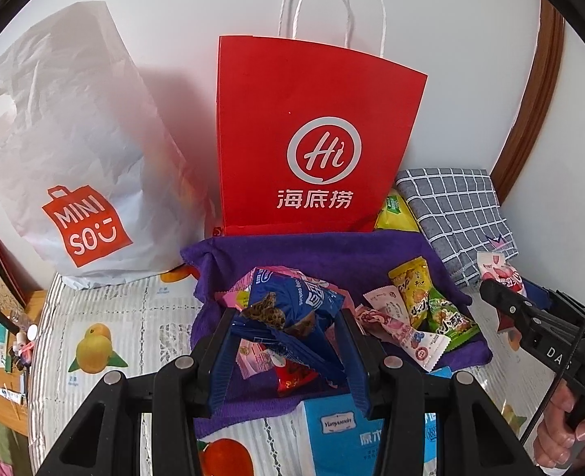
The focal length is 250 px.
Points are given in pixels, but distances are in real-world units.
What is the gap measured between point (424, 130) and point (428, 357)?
0.388 m

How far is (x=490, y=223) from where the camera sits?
443mm

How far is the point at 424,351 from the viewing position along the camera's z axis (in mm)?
205

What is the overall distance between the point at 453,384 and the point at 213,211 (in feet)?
1.132

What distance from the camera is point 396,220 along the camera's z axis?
38.4cm

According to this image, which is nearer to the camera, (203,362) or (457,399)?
(457,399)

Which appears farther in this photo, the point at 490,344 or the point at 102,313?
the point at 490,344

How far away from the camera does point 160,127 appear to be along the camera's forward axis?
223mm

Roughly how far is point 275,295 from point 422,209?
354mm

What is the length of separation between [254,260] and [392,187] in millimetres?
279

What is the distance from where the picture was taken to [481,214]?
0.444 metres

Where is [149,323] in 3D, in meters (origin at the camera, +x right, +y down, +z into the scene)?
(-0.164, 0.096, 0.243)

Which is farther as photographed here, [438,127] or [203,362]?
[438,127]

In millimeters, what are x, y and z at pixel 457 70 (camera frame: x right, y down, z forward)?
(301, -309, 304)

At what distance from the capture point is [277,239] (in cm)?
32.7

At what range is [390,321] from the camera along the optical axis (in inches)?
9.93

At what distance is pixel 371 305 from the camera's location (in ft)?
0.950
